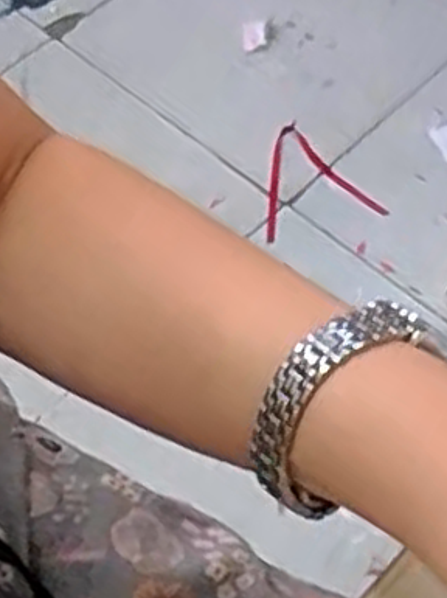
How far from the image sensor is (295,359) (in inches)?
9.94

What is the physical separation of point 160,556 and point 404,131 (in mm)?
976

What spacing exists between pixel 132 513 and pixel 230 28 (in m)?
1.048

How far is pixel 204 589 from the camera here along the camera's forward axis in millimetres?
474

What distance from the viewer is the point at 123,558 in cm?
47.0

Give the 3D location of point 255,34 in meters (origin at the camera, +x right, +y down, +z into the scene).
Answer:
(0.045, -0.375, 1.412)

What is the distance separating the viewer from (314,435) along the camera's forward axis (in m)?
0.245

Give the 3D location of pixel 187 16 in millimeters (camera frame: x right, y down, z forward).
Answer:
(-53, -415, 1453)

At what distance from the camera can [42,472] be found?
0.489 m

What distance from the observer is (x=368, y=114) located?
135.8cm

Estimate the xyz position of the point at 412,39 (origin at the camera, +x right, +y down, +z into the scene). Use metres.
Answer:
(0.268, -0.368, 1.413)

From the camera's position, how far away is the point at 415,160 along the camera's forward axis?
134.4 centimetres

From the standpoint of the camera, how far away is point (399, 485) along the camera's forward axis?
0.739 feet

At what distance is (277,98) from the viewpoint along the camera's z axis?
1.377 metres
